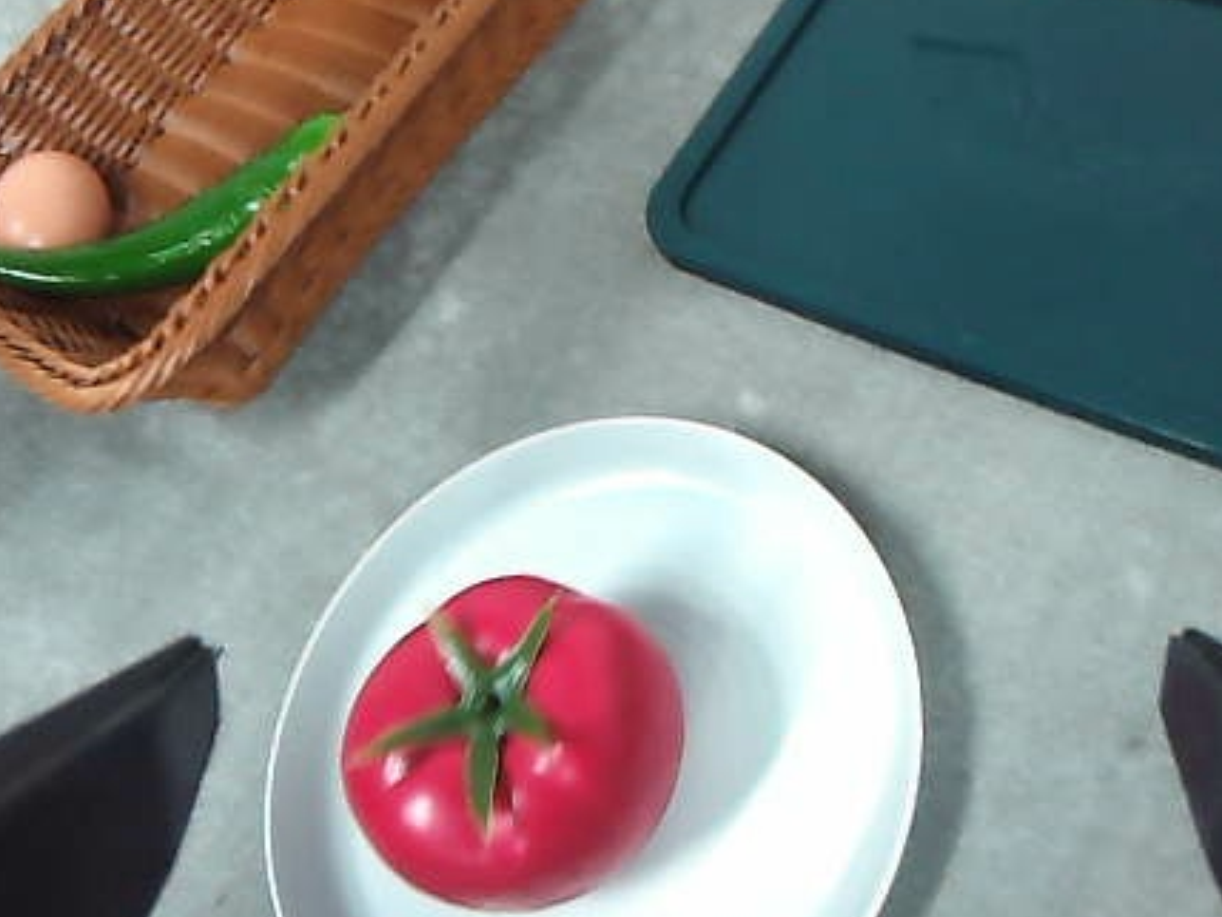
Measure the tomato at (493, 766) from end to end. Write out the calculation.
Real span ≈ 8.0 cm
Edges: (382, 857), (652, 638)
Apparent span = √((652 − 382)² + (857 − 638)²) = 348 px
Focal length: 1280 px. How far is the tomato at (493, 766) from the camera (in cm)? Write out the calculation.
Depth = focal length × real span / apparent span = 1280 × 8.0 / 348 = 29.4 cm
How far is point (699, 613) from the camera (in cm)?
36.1
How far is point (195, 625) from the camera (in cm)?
42.3
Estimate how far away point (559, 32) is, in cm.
51.1
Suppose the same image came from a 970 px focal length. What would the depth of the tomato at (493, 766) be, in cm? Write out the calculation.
Depth = focal length × real span / apparent span = 970 × 8.0 / 348 = 22.3 cm
